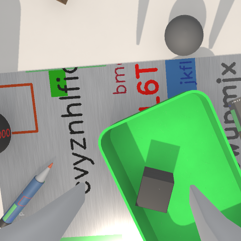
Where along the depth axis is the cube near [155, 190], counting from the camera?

254 millimetres or so.

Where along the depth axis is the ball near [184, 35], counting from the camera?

232 millimetres or so.

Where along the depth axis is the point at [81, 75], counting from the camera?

292 millimetres or so.

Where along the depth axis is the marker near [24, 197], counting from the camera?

304 millimetres or so.

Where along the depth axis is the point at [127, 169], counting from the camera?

291 millimetres or so.

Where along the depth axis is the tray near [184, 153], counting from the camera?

278 millimetres or so.

